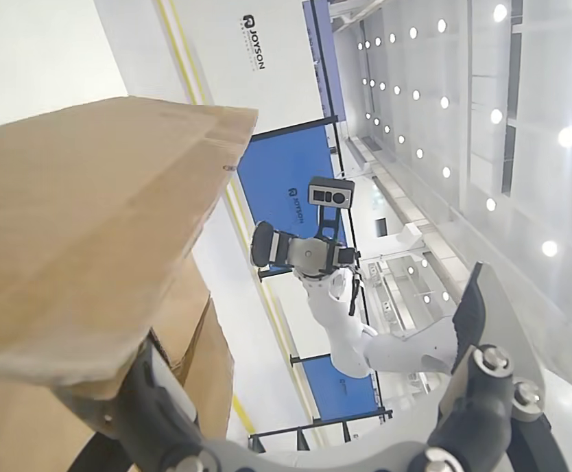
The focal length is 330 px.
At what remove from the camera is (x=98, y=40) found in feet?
1.87

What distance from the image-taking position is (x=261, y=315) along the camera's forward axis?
11.489 ft

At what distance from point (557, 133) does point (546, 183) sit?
2.189 feet

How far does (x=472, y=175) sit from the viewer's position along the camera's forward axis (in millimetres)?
5481

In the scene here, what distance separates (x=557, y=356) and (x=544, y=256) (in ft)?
4.83

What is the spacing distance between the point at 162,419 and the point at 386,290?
6.36 metres

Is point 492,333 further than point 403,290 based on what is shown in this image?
No

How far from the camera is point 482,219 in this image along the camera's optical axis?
5489 mm

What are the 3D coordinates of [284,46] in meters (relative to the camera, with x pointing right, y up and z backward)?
(-0.013, 1.488, -2.640)

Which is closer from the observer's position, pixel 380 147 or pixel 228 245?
pixel 228 245

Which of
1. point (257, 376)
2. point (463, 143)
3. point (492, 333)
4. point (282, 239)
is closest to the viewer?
point (492, 333)

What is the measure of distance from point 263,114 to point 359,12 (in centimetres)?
515.2

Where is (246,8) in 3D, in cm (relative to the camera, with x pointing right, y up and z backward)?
(-29.7, 171.5, -254.0)

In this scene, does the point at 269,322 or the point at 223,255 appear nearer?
the point at 223,255

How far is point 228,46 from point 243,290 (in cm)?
204.8

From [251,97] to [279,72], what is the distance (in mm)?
308

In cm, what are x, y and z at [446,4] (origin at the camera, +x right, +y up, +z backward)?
(257.5, 374.0, -509.0)

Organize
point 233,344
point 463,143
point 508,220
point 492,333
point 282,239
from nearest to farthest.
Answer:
point 492,333 → point 282,239 → point 233,344 → point 508,220 → point 463,143

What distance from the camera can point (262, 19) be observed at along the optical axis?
8.418 ft

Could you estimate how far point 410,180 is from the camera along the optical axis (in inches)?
276.58

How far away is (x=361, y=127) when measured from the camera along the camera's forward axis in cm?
742.7

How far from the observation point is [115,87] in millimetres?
605

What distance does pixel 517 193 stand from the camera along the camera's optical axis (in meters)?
4.54
